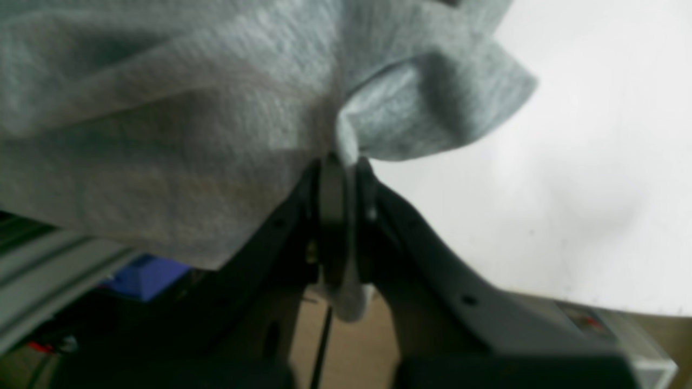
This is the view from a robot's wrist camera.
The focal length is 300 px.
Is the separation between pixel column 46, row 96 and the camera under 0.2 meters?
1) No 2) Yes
2)
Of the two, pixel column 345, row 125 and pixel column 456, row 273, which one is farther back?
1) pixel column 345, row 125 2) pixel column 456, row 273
1)
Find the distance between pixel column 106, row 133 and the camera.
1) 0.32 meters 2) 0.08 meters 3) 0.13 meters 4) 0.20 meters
3)
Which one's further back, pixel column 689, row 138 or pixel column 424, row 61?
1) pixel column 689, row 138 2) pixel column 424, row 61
1)
